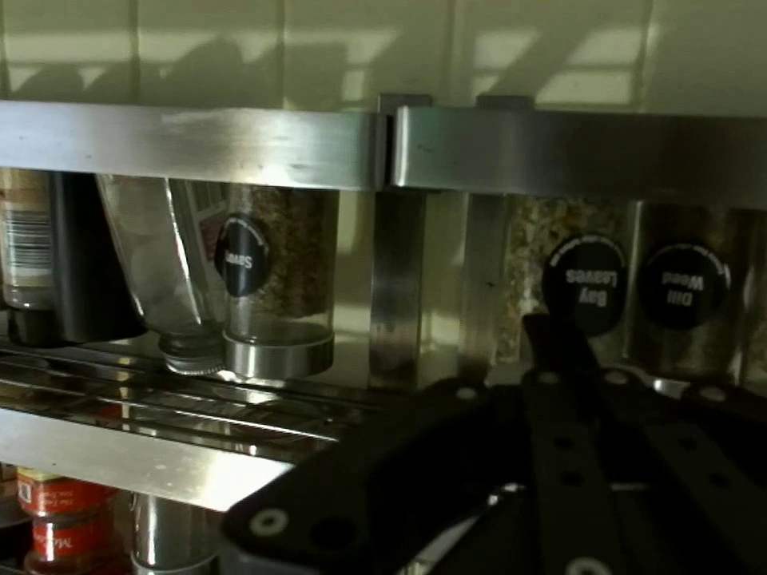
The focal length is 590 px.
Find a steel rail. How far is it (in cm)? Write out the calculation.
Pixel: (227, 148)
Endpoints: (152, 176), (155, 108)
Apparent size = √((155 − 152)² + (176 − 108)²) = 68 px
True size ≈ 2.4 cm
Distance from the camera = focal length × true size / apparent size = 590 × 2.4 / 68 = 20.8 cm
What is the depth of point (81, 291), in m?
0.258
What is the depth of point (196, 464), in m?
0.220
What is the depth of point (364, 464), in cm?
9.7
